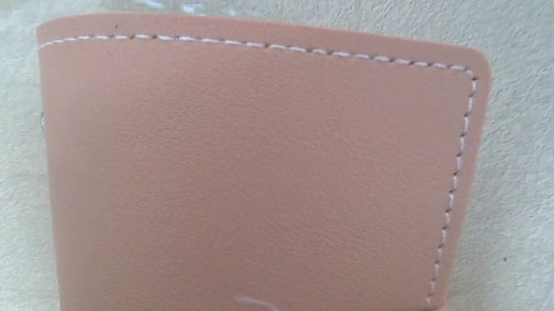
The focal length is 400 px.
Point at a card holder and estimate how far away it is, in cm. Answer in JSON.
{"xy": [257, 199], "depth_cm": 5.8}
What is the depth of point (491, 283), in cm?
9.3
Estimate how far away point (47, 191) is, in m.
0.096
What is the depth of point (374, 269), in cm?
6.3
